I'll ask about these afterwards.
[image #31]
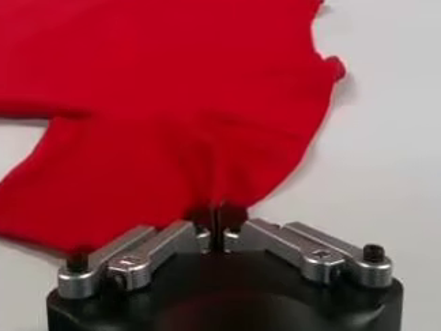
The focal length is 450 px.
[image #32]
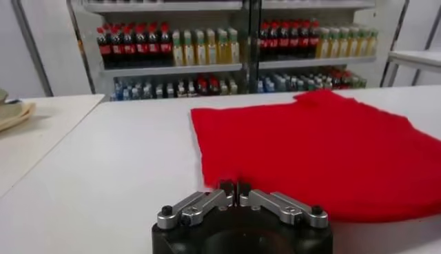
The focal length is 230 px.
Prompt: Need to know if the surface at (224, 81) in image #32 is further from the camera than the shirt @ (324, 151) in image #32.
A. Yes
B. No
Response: A

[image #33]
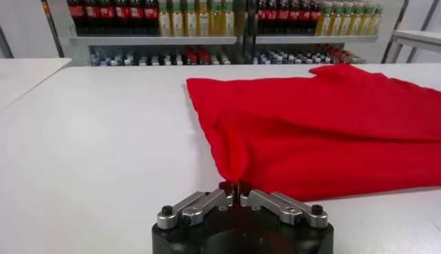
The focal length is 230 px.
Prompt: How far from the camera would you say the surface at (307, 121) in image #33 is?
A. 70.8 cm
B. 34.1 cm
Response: B

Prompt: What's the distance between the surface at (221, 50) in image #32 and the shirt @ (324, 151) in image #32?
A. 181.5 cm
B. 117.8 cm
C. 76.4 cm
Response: B

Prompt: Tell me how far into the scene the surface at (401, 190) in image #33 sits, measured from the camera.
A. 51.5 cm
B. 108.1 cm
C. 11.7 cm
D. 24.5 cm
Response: D

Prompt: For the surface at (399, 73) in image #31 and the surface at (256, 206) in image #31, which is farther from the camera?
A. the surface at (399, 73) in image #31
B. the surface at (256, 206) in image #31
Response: A

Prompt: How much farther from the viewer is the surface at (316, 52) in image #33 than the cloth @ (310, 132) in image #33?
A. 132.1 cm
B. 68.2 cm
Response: A

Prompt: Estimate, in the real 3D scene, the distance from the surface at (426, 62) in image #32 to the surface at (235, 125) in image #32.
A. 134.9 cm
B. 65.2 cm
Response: A

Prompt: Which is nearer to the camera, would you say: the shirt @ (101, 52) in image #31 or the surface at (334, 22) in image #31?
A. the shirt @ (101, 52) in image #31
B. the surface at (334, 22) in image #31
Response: A

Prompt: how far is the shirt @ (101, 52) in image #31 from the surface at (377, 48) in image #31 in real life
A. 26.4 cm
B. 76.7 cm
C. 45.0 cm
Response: A

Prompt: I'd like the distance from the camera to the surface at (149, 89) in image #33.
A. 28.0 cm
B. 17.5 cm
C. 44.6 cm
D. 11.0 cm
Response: C

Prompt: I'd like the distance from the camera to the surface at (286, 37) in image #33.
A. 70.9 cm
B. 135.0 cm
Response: B

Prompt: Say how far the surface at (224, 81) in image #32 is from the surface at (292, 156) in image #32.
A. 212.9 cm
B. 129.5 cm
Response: B

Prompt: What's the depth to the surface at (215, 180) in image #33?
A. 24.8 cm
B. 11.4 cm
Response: A

